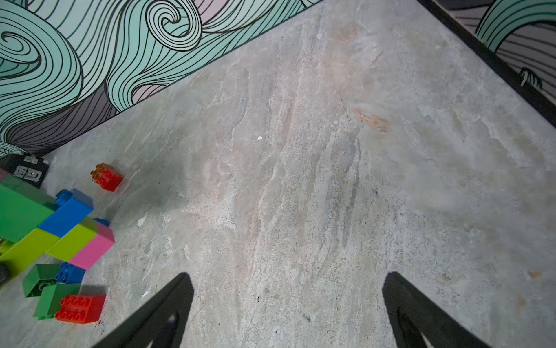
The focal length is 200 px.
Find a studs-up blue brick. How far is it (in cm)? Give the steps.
Pixel: (70, 276)
Edge pixels: (59, 271), (82, 279)
Span in pixels = sqrt((82 - 59)^2 + (279 - 271)^2) = 24 px
Actual span: about 3.9 cm
Depth = focal length * actual span / span in pixels = 200 * 3.9 / 24 = 32.5 cm
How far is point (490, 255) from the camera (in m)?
0.19
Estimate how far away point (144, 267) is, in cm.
29.6
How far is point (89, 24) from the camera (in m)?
0.41
